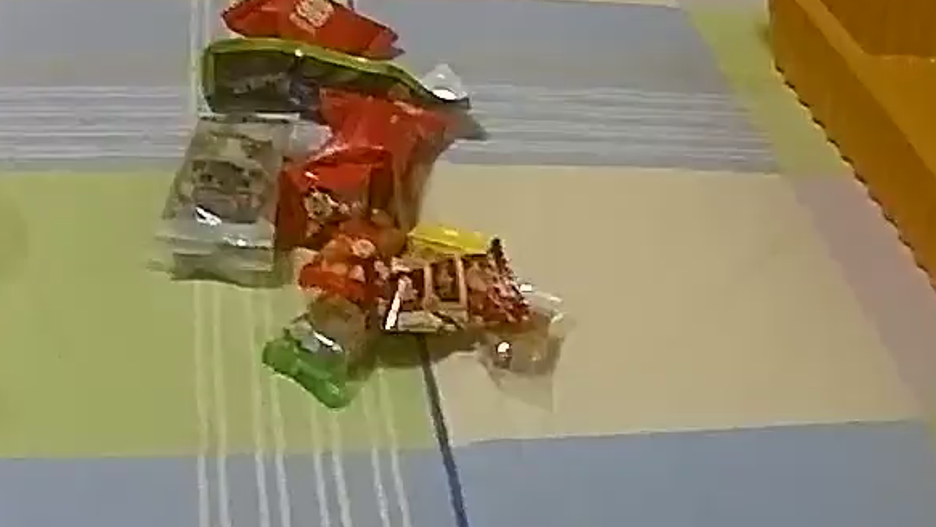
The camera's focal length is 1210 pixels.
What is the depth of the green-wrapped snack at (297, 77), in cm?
50.3
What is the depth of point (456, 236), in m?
0.442
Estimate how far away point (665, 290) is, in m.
0.445
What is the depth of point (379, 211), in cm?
44.8
